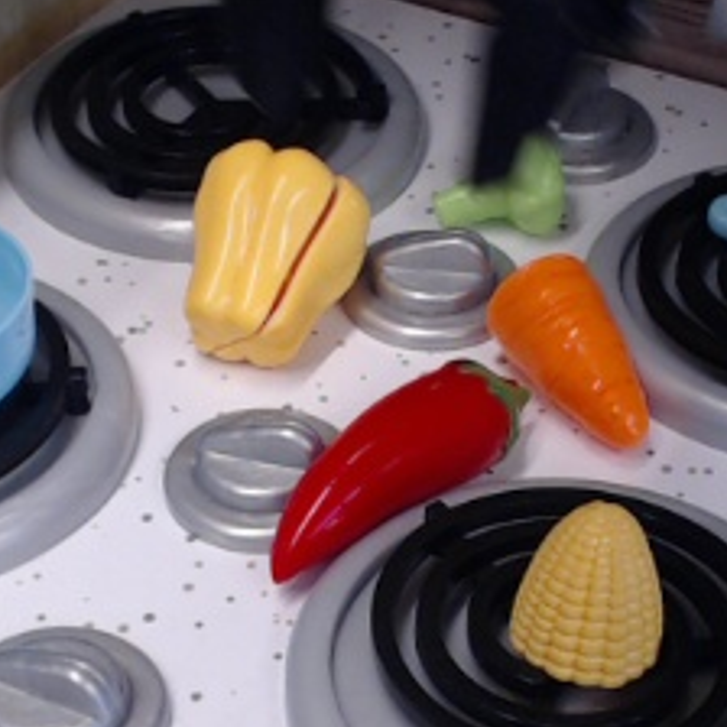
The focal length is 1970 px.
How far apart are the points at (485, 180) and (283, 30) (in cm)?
5.4
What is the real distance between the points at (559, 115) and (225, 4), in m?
0.072
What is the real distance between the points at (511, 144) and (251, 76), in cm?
6.0
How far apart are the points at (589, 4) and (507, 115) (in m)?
0.027
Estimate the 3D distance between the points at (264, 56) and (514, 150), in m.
0.058
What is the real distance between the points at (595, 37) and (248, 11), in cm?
7.3
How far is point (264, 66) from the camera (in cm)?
41.1
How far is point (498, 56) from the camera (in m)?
0.379
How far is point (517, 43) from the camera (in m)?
0.375
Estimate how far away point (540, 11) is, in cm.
36.8
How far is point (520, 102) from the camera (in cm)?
38.4
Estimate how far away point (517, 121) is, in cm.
38.8
